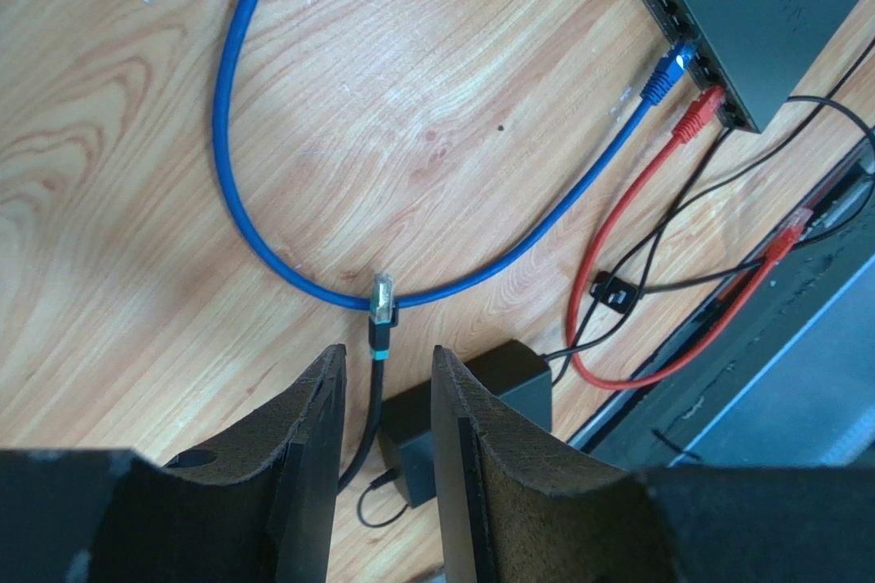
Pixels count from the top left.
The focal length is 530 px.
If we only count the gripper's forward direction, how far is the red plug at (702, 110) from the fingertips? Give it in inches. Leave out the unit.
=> 7.8
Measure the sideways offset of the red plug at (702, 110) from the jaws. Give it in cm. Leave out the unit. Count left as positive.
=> -18.0
